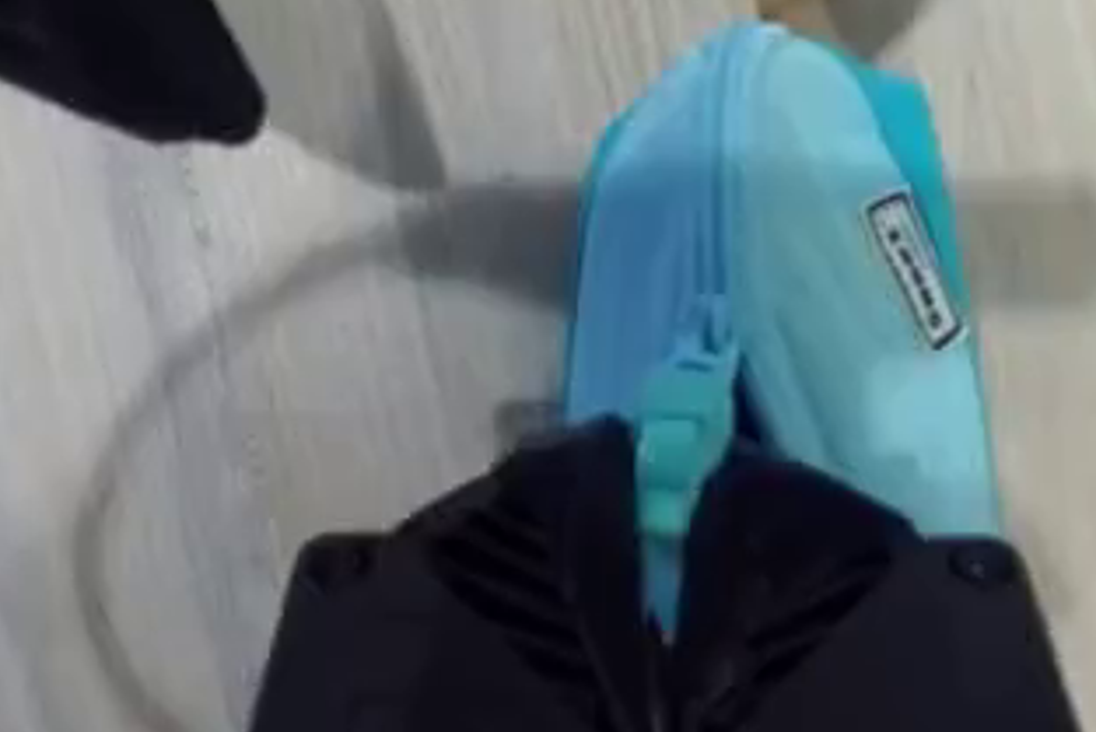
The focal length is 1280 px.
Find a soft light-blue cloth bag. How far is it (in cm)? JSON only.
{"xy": [782, 288], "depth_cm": 22.4}
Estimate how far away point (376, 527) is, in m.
0.313
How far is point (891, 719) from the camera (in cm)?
11.9
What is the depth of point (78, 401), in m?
0.307
